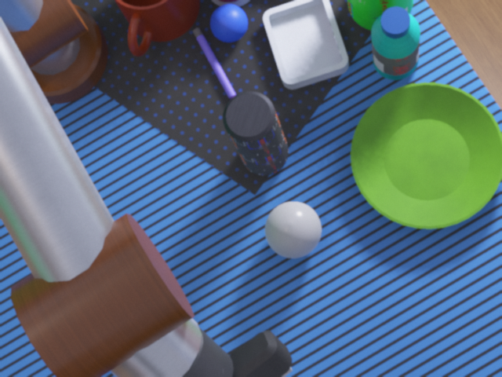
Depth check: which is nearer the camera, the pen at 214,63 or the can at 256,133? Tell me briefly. Should be the can.
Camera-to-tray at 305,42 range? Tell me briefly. 114.6 cm from the camera.
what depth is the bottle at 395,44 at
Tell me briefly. About 104.4 cm.
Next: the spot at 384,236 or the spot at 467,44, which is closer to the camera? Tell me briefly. That's the spot at 384,236.
